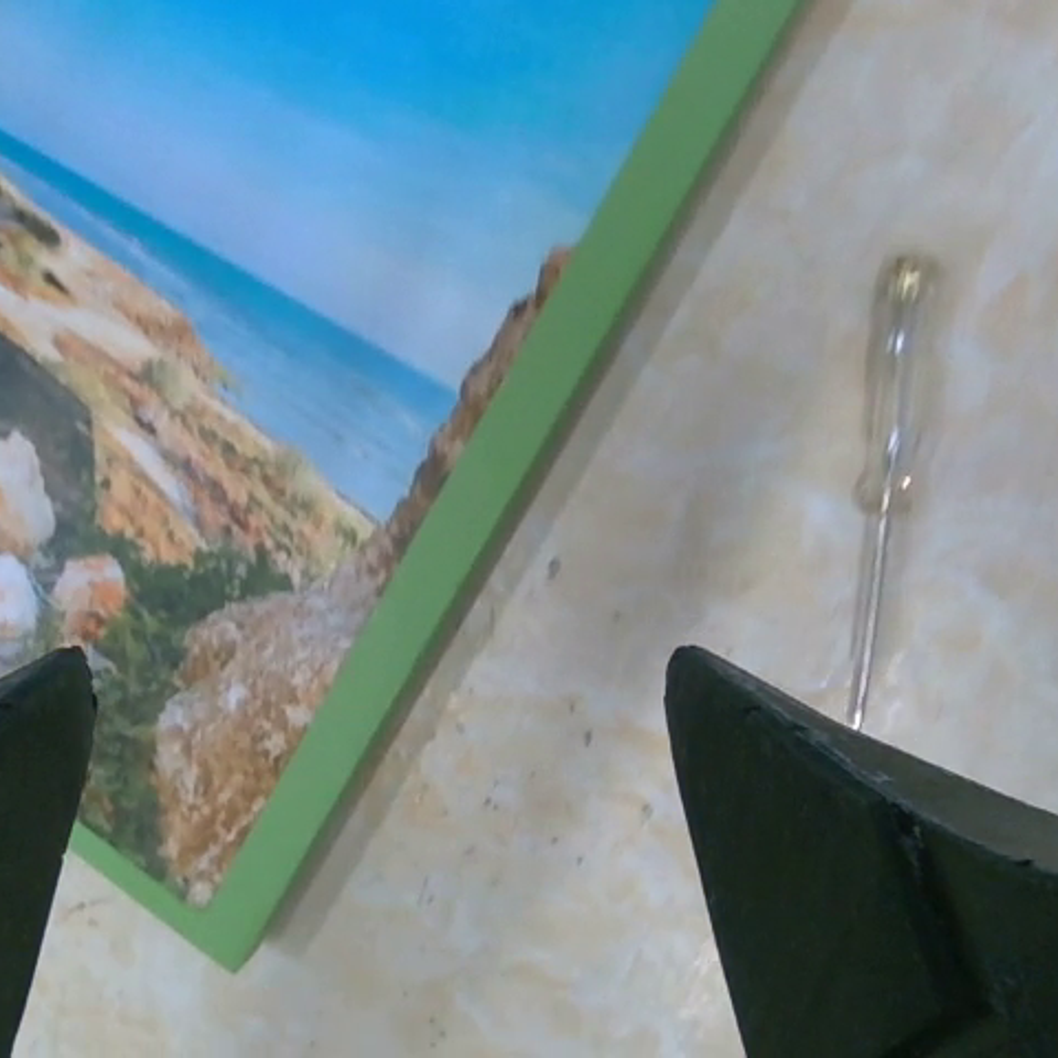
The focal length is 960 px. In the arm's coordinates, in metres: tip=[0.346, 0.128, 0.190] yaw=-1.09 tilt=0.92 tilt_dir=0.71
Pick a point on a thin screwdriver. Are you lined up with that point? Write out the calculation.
Thin screwdriver: pixel (907, 276)
Going straight down, the gripper lands at: (539, 609)
Offset right in the picture ~ 0.110 m
Offset up in the picture ~ 0.100 m
Picture right, in the arm's axes = (cos(yaw), sin(yaw)) = (cos(-1.09), sin(-1.09)) = (0.462, -0.887)
Picture up, in the arm's axes = (-sin(yaw), cos(yaw)) = (0.887, 0.462)
Move = offset right * picture right + offset up * picture up = 0.110 * (0.462, -0.887) + 0.100 * (0.887, 0.462) = (0.140, -0.051) m
Goal = tip + move = (0.346, 0.128) + (0.140, -0.051) = (0.486, 0.077) m
Length of the move = sqrt(0.140**2 + (-0.051)**2) = 0.149 m
Lined up (within 0.02 m)? 0.149 >= 0.02, so no
